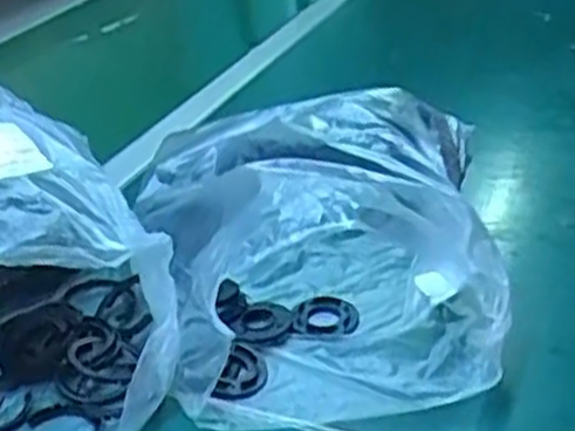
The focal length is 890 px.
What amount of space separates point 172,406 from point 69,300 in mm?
137

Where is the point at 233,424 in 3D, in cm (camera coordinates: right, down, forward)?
(-3.0, 11.8, 50.2)

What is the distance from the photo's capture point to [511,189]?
715mm

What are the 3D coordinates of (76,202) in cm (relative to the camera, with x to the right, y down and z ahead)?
(-13.0, -0.8, 54.2)

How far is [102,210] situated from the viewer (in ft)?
1.795

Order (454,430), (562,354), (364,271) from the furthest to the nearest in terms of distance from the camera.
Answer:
(364,271)
(562,354)
(454,430)

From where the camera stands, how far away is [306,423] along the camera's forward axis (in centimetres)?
50.4

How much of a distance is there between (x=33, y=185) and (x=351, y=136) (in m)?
0.222

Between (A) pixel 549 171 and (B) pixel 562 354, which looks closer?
(B) pixel 562 354

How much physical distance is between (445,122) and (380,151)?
13.6cm

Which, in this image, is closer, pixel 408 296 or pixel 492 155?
pixel 408 296

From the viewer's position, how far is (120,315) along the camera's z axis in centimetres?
58.9

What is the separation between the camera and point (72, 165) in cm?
57.0

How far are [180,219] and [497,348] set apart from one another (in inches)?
8.60

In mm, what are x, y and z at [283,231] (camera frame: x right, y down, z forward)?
(-2, 9, 489)

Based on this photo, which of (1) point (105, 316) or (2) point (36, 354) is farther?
(1) point (105, 316)

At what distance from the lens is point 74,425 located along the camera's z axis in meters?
0.509

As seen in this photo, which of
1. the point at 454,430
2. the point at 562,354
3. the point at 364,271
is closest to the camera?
the point at 454,430

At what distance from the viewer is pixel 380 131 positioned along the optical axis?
2.064 ft

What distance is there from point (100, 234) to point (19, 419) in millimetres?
119

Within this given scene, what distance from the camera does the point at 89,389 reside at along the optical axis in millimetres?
525

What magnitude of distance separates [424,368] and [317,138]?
0.592 ft

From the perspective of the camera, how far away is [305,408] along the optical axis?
51.3 centimetres
